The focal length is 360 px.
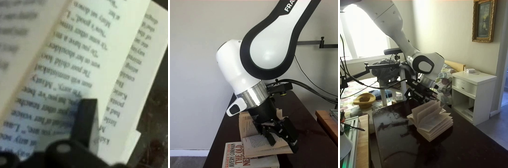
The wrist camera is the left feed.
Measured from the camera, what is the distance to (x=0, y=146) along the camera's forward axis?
167mm

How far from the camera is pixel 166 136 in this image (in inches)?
9.53

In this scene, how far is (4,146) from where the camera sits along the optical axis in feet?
0.551

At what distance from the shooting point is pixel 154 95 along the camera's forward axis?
9.26 inches

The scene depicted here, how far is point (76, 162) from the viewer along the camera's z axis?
11.0 cm

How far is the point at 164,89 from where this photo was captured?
0.780 ft

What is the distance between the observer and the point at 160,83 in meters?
0.236

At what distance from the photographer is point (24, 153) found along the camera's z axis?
171mm

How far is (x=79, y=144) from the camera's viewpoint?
119 mm
